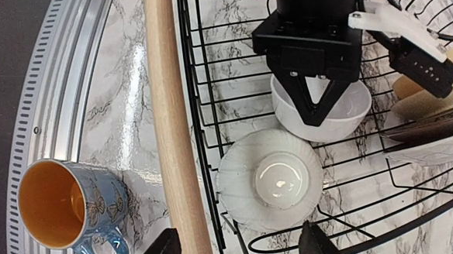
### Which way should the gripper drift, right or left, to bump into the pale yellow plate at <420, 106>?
right

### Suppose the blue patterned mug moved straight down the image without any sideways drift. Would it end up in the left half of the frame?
yes

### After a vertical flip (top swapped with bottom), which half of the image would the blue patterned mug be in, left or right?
left

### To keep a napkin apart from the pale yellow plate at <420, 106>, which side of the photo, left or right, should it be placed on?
left

